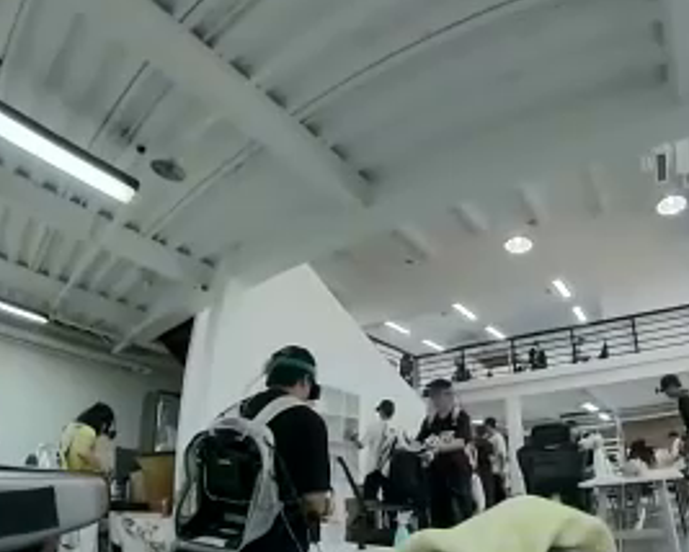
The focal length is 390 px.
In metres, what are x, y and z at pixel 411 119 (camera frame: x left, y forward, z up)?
(-0.322, 2.178, 0.871)

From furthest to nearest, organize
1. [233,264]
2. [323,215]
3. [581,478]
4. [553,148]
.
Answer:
1. [233,264]
2. [323,215]
3. [581,478]
4. [553,148]

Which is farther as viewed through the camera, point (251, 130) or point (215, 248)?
point (215, 248)

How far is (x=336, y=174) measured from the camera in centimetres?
247.8

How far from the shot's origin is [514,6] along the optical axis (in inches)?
57.99

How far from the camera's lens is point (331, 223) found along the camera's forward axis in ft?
9.404

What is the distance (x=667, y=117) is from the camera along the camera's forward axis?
141.5 centimetres

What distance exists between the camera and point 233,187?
2893 millimetres

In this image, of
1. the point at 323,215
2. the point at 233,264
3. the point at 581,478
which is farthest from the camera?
the point at 233,264

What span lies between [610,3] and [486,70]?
65.9cm

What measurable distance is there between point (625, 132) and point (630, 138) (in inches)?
1.89

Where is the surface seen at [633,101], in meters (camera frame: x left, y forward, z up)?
(-1.329, 1.562, 0.972)

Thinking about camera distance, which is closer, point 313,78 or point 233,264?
point 313,78

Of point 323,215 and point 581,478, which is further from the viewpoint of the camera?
point 323,215

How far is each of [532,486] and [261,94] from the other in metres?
2.984

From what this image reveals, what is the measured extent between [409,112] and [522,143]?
0.634m

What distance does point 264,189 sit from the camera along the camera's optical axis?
287.4 centimetres

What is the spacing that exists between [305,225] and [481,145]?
4.637 ft

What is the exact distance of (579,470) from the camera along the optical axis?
2.113 metres

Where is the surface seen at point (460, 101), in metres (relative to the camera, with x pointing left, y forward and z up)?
(-0.545, 2.001, 0.942)

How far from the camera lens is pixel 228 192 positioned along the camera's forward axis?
2.957 metres

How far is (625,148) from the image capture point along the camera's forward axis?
1.628 metres

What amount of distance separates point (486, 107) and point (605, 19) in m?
0.750
